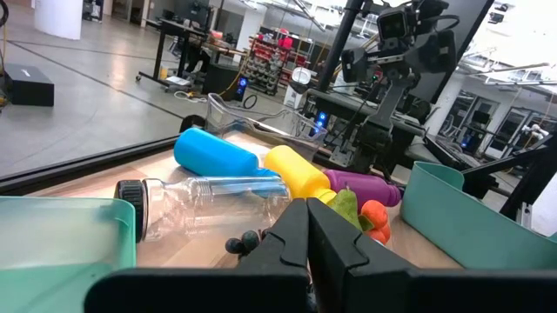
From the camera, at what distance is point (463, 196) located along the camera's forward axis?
498 mm

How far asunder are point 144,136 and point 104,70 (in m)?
2.112

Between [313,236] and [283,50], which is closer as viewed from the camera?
[313,236]

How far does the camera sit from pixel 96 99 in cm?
298.7

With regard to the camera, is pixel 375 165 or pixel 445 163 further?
pixel 445 163

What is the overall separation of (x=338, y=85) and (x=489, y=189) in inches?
26.92

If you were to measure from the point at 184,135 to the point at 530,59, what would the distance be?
5713mm

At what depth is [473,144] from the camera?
14.787ft

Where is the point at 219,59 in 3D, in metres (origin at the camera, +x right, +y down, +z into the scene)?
(-1.051, -1.709, 4.827)

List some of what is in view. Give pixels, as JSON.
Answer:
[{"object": "clear bottle", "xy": [210, 202]}]

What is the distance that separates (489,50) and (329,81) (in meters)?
4.806

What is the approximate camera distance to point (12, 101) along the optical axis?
2.374 meters

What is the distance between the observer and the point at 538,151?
63.2 cm

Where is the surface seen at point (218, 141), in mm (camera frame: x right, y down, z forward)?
(-107, -30, 485)

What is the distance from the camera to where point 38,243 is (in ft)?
0.834

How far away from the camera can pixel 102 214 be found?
0.857 feet

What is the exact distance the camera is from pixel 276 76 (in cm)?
470.8

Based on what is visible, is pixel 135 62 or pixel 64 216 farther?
pixel 135 62
